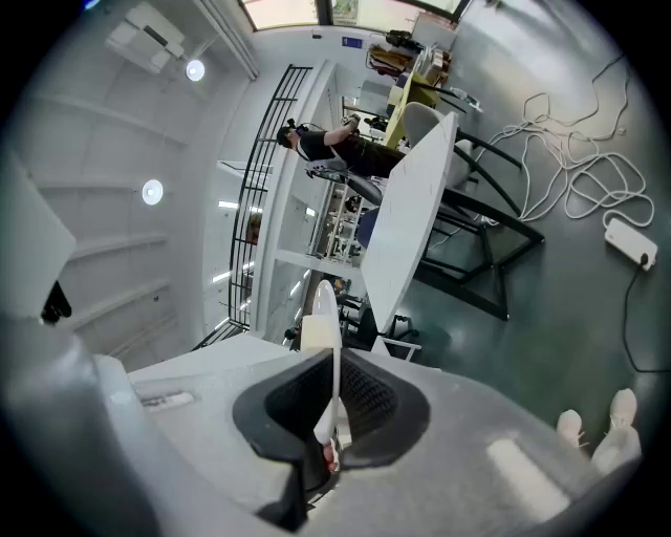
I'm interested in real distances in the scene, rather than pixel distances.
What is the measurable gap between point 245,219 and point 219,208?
211.6cm

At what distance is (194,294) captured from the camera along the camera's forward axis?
3764 millimetres

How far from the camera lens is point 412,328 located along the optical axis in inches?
56.32

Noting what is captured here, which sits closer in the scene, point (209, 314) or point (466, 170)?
point (466, 170)

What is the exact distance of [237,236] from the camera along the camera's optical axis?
12.015ft

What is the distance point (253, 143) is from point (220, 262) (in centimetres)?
438.2

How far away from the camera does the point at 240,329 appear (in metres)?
4.04

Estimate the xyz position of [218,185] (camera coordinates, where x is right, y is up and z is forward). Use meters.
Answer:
(-3.800, 2.731, 4.039)

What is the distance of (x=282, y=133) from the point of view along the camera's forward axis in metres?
1.18

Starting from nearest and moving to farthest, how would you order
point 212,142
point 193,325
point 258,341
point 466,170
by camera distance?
point 466,170, point 258,341, point 212,142, point 193,325

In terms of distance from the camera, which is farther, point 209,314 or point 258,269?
point 209,314

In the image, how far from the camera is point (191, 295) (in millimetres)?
3662

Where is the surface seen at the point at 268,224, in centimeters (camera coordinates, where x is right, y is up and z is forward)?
(-148.0, 98.3, 321.6)

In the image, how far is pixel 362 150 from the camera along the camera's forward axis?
113.0 centimetres

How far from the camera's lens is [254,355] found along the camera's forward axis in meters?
1.67

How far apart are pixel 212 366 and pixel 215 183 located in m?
5.21

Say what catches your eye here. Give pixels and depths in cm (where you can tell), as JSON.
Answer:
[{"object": "white power strip", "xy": [629, 242]}, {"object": "food", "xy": [318, 334]}, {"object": "table", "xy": [408, 236], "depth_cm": 44.4}]

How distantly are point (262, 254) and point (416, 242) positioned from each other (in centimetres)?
350.0
